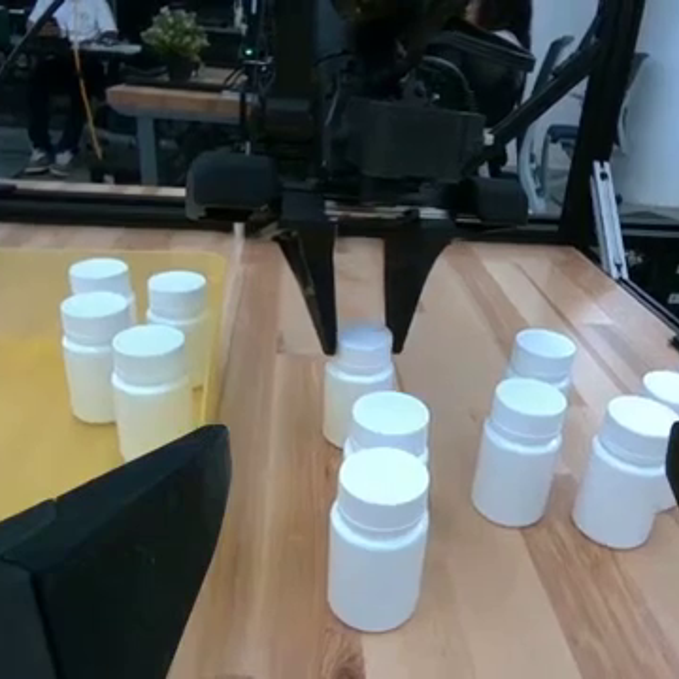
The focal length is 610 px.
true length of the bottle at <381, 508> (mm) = 78
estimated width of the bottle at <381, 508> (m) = 0.04
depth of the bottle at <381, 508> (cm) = 23
